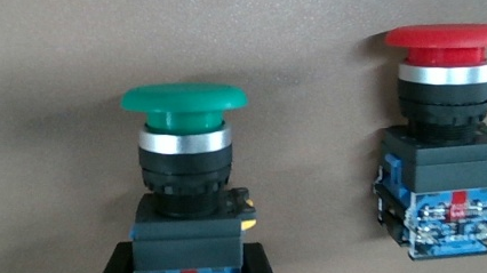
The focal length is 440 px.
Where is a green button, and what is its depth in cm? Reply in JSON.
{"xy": [180, 109], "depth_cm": 12.7}
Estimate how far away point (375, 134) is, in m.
0.17
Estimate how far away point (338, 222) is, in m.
0.17
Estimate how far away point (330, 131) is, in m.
0.17
